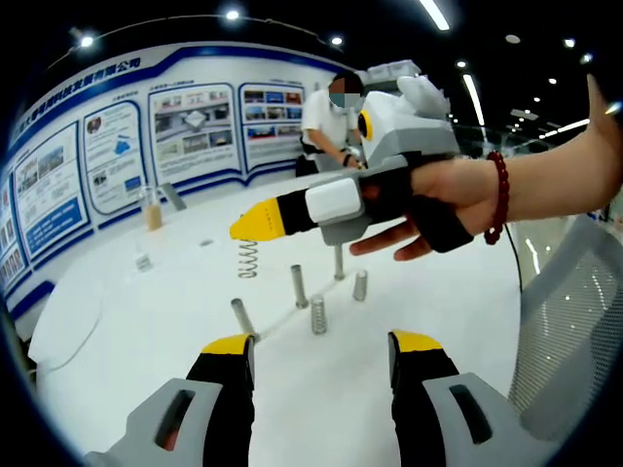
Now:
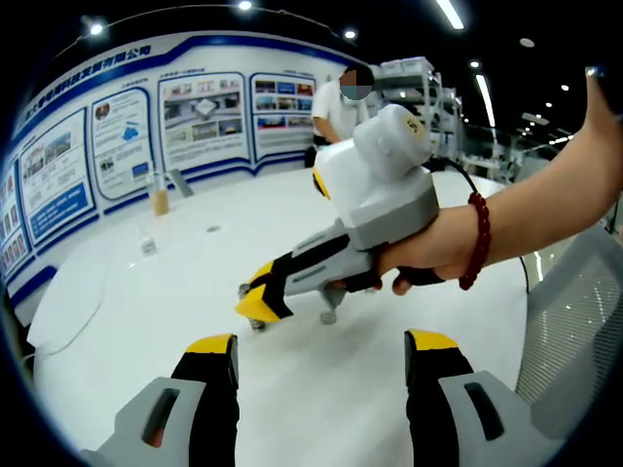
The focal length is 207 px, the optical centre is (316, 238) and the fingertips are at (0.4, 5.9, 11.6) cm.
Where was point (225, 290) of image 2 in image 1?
[218, 305]
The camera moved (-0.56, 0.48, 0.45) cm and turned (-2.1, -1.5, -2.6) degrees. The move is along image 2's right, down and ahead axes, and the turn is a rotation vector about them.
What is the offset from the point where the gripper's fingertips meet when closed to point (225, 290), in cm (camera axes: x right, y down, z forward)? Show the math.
Match in image 1: (218, 305)
Lens distortion: too large to triangulate
Depth ≈ 26.1 cm
Right of the camera ≈ -12.7 cm
Down from the camera ≈ 7.2 cm
Offset = (right, down, depth) - fingertips = (-12.7, 7.2, 26.1) - (0.4, 5.9, 11.6) = (-13.1, 1.3, 14.5) cm
Is that point where the fingertips would close? no
